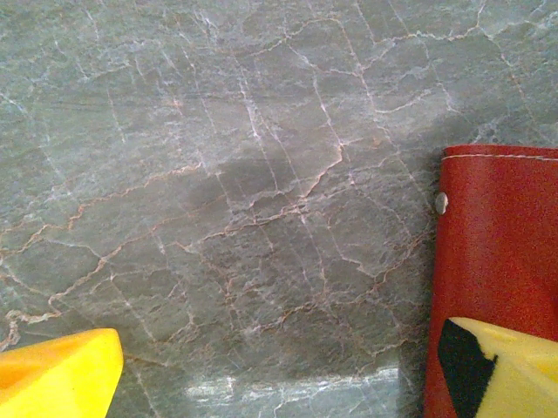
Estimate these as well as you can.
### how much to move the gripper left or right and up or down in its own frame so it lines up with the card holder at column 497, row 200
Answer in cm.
right by 5.8, up by 3.4

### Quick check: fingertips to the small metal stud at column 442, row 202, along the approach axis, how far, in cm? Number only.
2.1

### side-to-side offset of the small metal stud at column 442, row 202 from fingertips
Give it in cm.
right by 4.7

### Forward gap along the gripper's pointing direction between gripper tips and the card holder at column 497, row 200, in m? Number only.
0.015

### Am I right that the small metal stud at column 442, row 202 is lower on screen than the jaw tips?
no

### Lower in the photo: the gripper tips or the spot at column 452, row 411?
the spot at column 452, row 411

